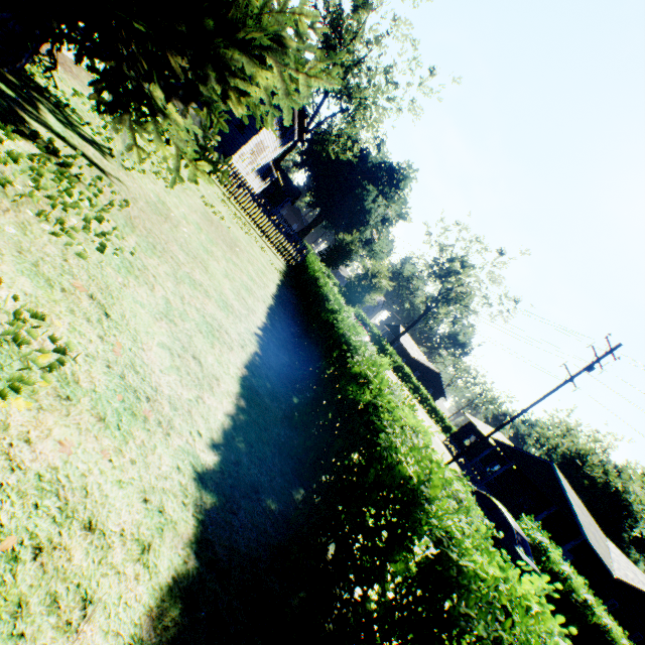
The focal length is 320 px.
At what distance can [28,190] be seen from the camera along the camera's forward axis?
12.2 ft

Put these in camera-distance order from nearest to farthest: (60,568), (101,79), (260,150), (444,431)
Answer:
1. (60,568)
2. (101,79)
3. (260,150)
4. (444,431)

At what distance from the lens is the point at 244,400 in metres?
4.70

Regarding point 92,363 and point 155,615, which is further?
point 92,363

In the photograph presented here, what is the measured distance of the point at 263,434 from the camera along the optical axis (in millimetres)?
4508

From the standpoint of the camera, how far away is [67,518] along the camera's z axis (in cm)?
192

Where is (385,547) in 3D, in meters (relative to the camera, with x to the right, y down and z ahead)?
(0.50, 1.77, 2.54)

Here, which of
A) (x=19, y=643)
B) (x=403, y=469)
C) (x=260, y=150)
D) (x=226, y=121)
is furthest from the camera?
(x=260, y=150)

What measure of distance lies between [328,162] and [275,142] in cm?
2864

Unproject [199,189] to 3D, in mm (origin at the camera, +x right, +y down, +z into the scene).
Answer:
(-4977, -5342, 13000)

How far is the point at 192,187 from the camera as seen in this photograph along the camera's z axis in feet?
41.4

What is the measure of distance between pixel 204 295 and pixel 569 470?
221 feet

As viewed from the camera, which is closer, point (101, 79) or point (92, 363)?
point (92, 363)

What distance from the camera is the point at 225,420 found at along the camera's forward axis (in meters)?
3.96

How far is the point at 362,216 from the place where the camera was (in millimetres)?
60219

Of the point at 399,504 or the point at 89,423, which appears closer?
the point at 89,423

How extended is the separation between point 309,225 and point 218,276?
61.8 meters

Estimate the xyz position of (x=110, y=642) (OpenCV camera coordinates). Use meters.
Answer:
(-1.13, 1.70, 1.71)

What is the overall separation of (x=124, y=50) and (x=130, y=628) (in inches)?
317

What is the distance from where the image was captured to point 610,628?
18641 mm

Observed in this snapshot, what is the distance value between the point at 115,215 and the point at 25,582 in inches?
200

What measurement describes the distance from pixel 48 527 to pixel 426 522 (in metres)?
2.52

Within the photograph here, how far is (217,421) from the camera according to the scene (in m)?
3.81
